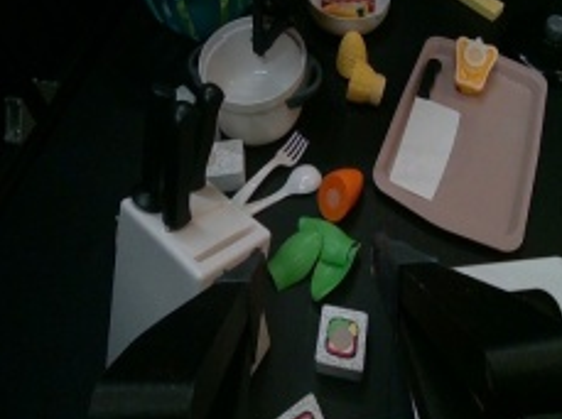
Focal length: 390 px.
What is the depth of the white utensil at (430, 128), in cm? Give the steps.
Actual size ≈ 5.6 cm
Edges: (409, 121), (455, 137)
Apparent size = √((455 − 409)² + (137 − 121)²) = 49 px
Distance from the camera = focal length × actual size / apparent size = 390 × 5.6 / 49 = 44.6 cm
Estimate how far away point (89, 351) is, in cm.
35.2
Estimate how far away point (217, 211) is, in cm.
27.6
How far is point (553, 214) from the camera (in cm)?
40.6
